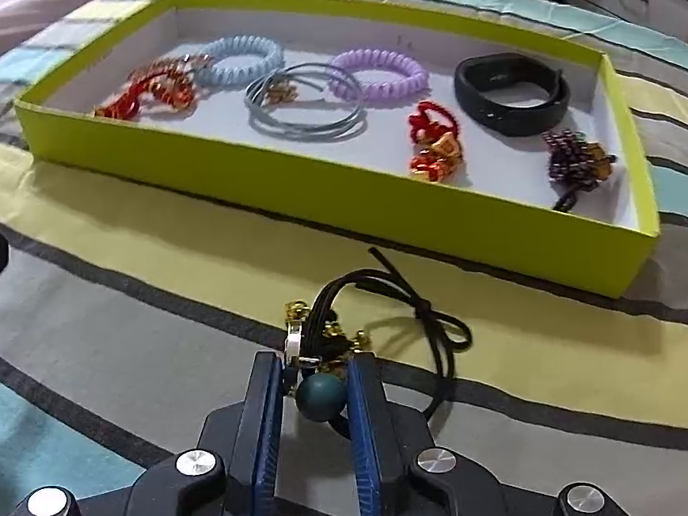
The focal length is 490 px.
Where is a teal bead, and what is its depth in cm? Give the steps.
Location: (320, 398)
Edge pixels: (318, 423), (324, 372)
Size in pixels = √((324 - 318)² + (423 - 372)²) = 51 px
Real size ≈ 1.3 cm
Distance = focal length × real size / size in pixels = 490 × 1.3 / 51 = 12.5 cm
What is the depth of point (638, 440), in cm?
11.9
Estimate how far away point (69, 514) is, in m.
0.063
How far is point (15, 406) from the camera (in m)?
0.134
